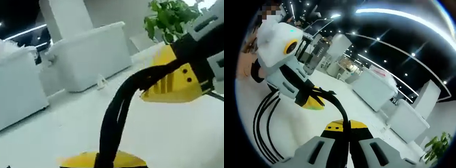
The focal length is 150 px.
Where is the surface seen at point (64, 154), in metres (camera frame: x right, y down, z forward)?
(-0.081, 0.125, 0.242)

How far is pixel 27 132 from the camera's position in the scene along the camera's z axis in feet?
1.371

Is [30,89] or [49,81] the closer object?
[30,89]

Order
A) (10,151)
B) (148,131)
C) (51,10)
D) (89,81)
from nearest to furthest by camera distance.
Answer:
(148,131), (10,151), (89,81), (51,10)

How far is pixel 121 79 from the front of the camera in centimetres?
62.5

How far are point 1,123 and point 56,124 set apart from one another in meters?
0.336

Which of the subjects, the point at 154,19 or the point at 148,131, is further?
the point at 154,19

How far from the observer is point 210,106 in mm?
206

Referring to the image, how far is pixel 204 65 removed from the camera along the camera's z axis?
0.336ft

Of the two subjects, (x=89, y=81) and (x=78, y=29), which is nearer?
(x=89, y=81)

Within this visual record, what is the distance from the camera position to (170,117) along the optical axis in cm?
23.4

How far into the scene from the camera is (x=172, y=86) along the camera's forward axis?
11.5 centimetres

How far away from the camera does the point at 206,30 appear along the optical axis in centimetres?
11.1

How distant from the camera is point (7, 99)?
528 mm

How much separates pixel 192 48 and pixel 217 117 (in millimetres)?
124

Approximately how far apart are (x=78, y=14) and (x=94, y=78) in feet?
8.902

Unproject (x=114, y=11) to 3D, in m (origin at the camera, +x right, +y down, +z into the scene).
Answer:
(0.077, -1.778, 3.514)

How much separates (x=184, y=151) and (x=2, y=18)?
184.55 inches

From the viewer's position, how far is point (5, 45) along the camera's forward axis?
0.525 metres

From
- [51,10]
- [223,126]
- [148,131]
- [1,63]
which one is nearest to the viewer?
[223,126]

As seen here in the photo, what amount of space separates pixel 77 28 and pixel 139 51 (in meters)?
1.951

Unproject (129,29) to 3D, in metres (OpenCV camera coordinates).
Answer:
(0.424, -1.265, 3.408)

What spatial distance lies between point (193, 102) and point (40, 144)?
33.3cm
